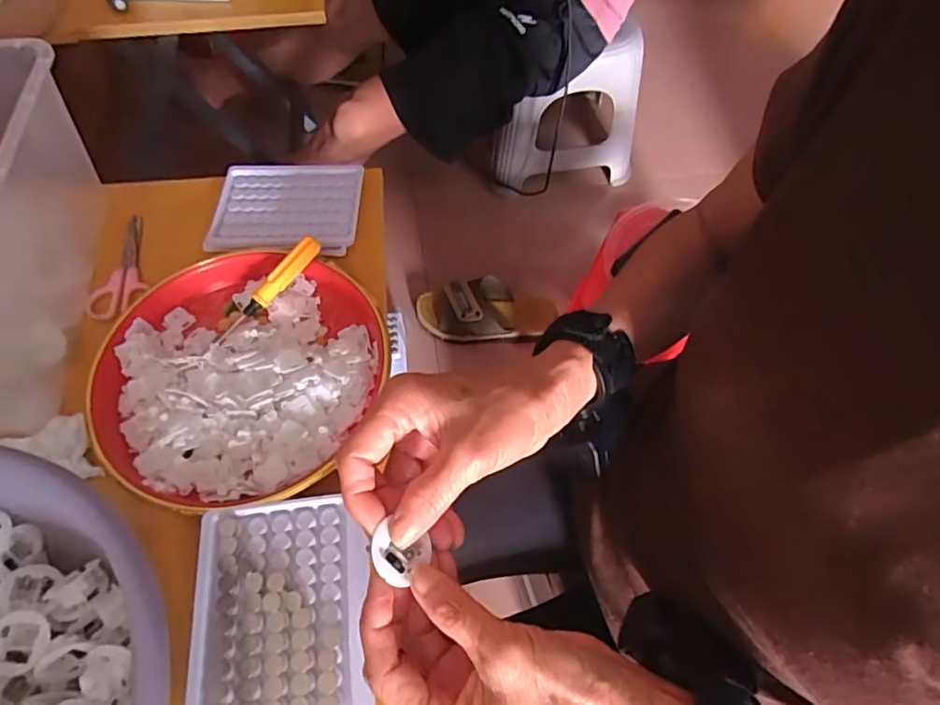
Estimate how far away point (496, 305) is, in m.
1.00
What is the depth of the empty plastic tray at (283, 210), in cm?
53.2
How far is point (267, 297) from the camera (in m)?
0.47
